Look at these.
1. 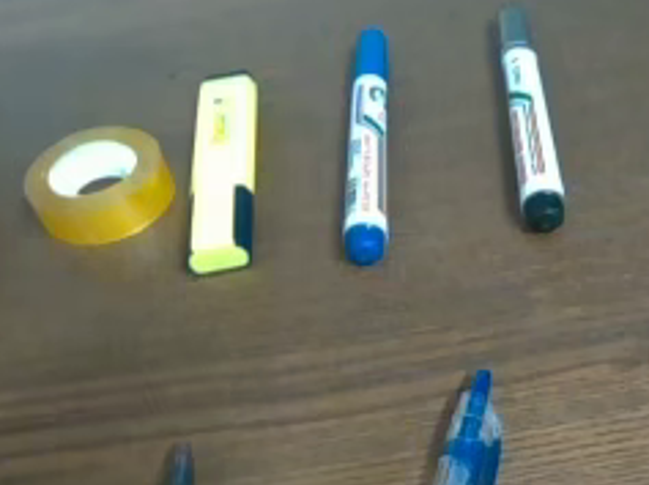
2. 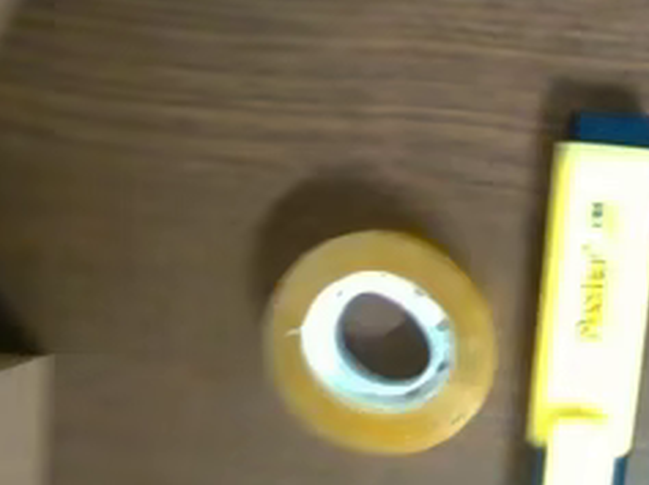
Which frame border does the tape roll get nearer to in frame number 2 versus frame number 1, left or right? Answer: Right.
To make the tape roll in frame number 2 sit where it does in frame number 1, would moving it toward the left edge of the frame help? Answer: Yes.
